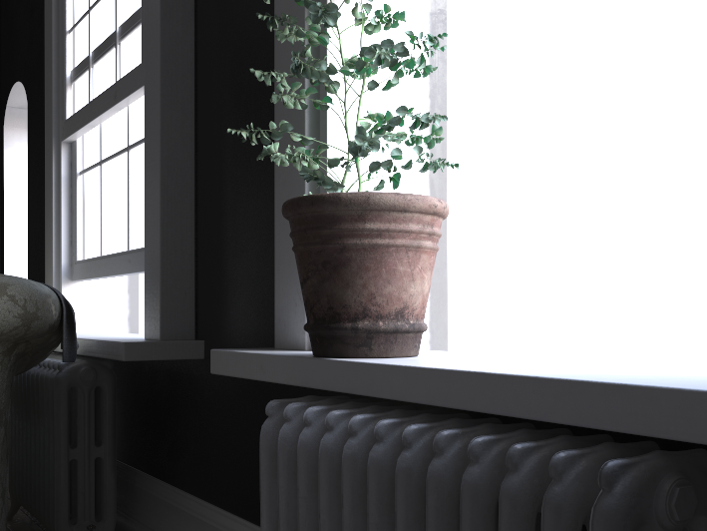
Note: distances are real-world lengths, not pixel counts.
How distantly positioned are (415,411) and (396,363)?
0.11 meters

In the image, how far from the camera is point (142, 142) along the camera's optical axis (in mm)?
3759

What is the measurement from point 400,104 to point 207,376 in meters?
1.28

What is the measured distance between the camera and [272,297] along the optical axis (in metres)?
2.75

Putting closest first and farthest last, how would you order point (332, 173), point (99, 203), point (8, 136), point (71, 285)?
point (332, 173) < point (99, 203) < point (71, 285) < point (8, 136)

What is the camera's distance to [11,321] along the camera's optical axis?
8.81 ft

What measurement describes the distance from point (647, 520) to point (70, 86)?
4138mm

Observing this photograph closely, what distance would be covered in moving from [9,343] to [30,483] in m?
1.30

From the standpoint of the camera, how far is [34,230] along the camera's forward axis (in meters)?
5.69

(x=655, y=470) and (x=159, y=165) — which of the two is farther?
(x=159, y=165)

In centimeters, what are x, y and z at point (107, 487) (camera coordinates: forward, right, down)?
(358, -100, 90)

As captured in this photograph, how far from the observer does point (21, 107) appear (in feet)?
21.6

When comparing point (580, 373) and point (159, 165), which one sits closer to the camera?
point (580, 373)

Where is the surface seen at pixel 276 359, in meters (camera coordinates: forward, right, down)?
(2.06, -0.18, 0.22)

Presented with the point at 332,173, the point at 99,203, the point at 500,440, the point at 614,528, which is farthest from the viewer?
the point at 99,203

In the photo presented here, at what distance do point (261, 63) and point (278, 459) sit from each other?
148 centimetres

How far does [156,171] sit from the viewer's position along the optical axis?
329cm

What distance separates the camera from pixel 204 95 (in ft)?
10.7

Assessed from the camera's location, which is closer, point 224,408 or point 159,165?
point 224,408

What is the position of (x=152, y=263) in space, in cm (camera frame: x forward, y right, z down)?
(331, -75, -1)

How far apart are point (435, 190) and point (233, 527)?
4.32ft

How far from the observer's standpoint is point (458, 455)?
1.39m

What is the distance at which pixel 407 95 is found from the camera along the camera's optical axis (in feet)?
8.23
